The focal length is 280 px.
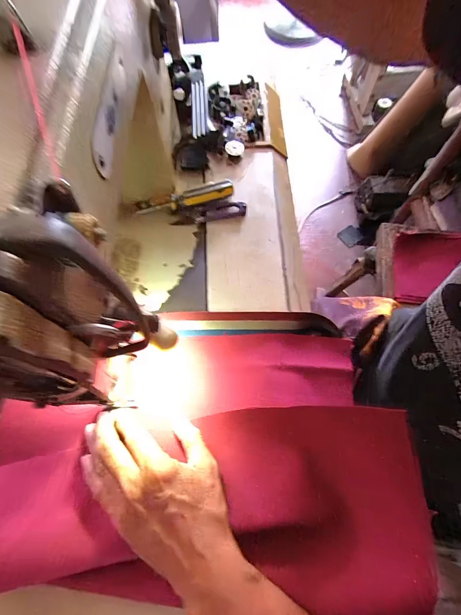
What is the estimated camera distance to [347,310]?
487 mm

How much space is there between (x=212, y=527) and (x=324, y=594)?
0.10 m

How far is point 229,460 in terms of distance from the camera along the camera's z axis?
0.24m

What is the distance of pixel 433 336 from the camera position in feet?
0.97

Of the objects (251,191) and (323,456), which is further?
(251,191)

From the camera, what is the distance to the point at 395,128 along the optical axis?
4.456 feet

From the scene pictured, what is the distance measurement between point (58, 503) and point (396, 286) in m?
0.78

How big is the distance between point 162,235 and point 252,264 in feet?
0.41

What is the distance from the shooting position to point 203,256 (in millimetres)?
360

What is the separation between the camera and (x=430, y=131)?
1.40 m

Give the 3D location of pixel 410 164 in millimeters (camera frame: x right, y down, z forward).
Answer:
(904, -711, 1559)

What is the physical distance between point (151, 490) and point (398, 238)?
76.1 centimetres

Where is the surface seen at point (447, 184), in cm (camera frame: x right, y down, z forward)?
(62.4, -34.9, 89.2)

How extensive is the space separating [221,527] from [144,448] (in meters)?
0.09

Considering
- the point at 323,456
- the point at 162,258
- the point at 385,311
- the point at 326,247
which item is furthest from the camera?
the point at 326,247

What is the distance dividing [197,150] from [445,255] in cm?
61.9

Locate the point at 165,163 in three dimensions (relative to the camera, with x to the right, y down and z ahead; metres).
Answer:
(-0.086, -0.182, 0.380)

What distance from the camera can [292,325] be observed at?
0.31 metres

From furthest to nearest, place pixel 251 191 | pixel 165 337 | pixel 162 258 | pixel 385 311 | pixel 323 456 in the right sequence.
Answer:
pixel 385 311, pixel 251 191, pixel 162 258, pixel 323 456, pixel 165 337

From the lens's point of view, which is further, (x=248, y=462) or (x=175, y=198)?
(x=175, y=198)

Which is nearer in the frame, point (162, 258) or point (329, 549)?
point (329, 549)

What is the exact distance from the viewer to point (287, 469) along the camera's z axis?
0.758 feet

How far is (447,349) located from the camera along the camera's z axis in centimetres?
29.0
